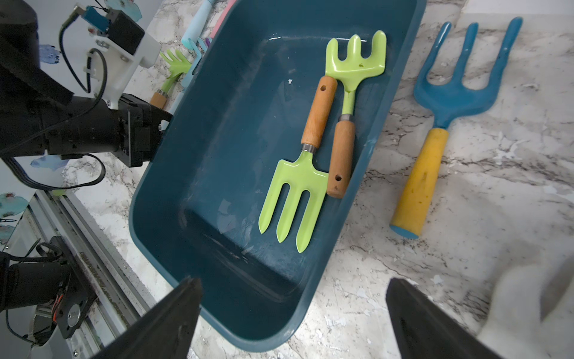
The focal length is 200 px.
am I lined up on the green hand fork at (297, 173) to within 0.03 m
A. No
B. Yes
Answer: B
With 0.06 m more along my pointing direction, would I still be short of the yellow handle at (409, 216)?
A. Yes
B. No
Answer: A
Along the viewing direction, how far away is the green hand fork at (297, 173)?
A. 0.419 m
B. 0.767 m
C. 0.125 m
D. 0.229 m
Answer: D
